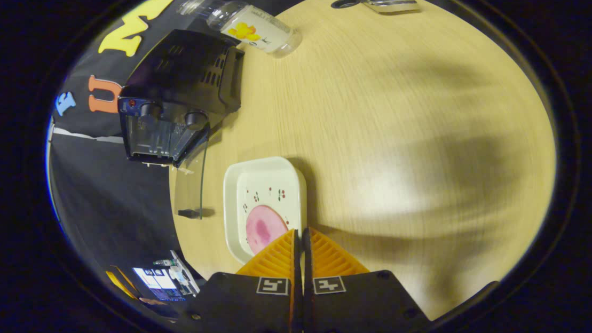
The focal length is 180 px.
[request] farther from camera: the plate @ (264, 203) or point (231, 62)?
[reply] Point (231, 62).
[request] Camera-to-point (330, 262) range in centimetres?
[reply] 9.2 cm.
[request] checking depth order, point (303, 94) or point (347, 244) nearer the camera?
[reply] Point (347, 244).
[request] 30 cm — is point (330, 46) closer than that to the camera?
[reply] Yes.
[request] So is point (305, 91) further from the camera than 10 cm, would you say?
[reply] Yes.
[request] Estimate how far from the lens point (195, 260) is. (Unit: centimetres)
[reply] 45.7 cm.
